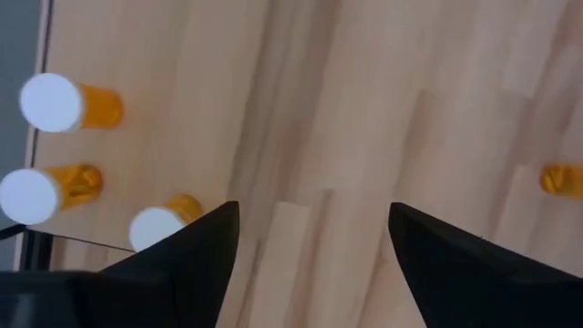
Q: The white cap at column 29, row 187 on the left side of the tool?
A: yes
Q: How far forward along the tool axis does the white cap at column 29, row 187 sit relative to the gripper's fingertips? Roughly is fine.
A: ~11 cm
